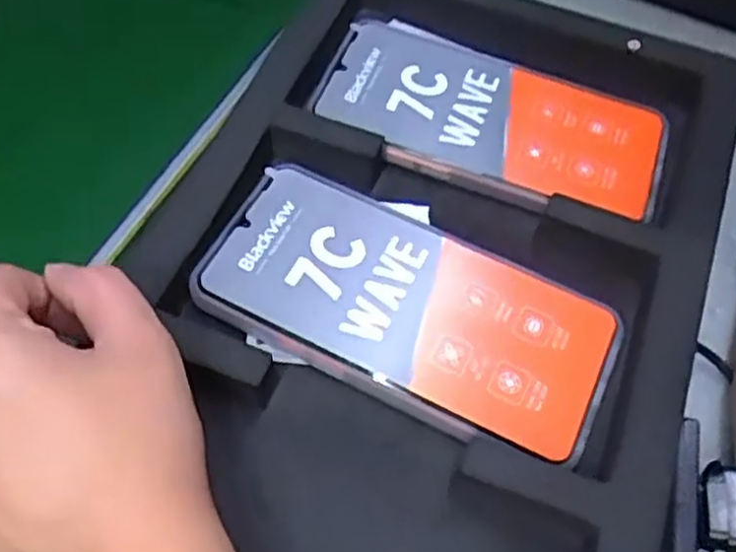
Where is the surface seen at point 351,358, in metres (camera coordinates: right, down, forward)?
(-0.007, 0.032, 0.296)

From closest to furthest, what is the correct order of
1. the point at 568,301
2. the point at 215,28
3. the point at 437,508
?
the point at 437,508 → the point at 568,301 → the point at 215,28

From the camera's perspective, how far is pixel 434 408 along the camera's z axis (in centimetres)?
28.8

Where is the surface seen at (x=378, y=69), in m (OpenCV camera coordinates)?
(0.005, -0.101, 0.369)

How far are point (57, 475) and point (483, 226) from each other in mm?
204

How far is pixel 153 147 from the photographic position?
94.4cm

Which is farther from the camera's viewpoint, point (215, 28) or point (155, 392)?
point (215, 28)

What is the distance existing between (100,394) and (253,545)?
3.53 inches

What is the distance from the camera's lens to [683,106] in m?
0.360

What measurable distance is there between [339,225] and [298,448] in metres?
0.096

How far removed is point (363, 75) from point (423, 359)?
0.150 metres

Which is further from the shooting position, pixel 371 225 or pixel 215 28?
pixel 215 28

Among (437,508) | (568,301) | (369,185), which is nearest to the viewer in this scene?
(437,508)

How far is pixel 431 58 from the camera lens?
1.241 feet

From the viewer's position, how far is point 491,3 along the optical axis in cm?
40.8

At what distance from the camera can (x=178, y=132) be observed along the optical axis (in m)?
0.922

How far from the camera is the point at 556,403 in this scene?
0.290 metres

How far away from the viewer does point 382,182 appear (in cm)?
34.4

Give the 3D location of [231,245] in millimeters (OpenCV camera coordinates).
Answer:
(-57, -13, 315)

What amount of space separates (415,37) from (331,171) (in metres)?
0.102

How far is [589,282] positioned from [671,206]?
0.053 m

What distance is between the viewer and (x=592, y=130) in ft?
1.178

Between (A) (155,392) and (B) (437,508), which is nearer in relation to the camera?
(A) (155,392)
